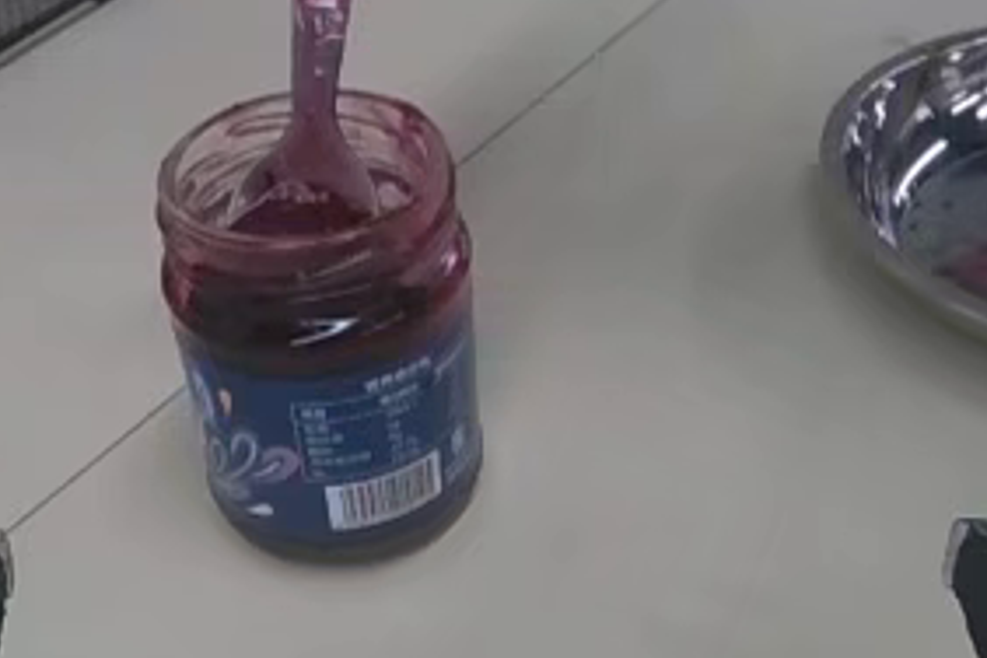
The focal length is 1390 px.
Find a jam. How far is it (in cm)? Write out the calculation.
Pixel: (320, 313)
Endpoints: (180, 337), (470, 318)
Size in pixels = sqrt((470 - 180)**2 + (337 - 318)**2) = 291 px
Physical size ~ 5.2 cm
Distance = focal length * physical size / size in pixels = 1390 * 5.2 / 291 = 24.8 cm
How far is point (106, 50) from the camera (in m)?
0.443
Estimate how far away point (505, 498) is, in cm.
28.7
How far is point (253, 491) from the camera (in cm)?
26.4
